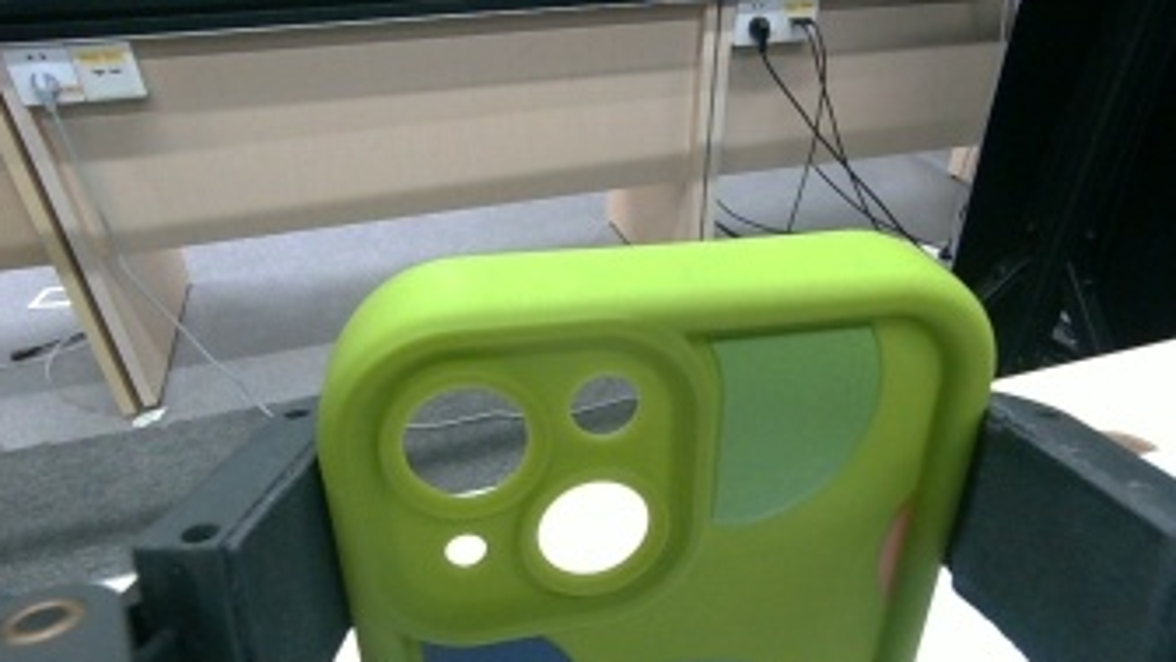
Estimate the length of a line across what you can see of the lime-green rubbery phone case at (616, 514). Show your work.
True span ≈ 7.3 cm
Edge pixels: (334, 514), (953, 514)
Apparent span = 953 - 334 = 619 px
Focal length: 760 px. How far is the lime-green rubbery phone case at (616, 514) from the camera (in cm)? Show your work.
Depth = focal length * true span / apparent span = 760 * 7.3 / 619 = 9.0 cm
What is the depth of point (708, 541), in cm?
8.9
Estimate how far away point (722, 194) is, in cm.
227.5
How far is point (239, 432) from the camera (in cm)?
151.3
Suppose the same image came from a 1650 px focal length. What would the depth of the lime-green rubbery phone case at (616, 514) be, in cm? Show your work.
Depth = focal length * true span / apparent span = 1650 * 7.3 / 619 = 19.5 cm
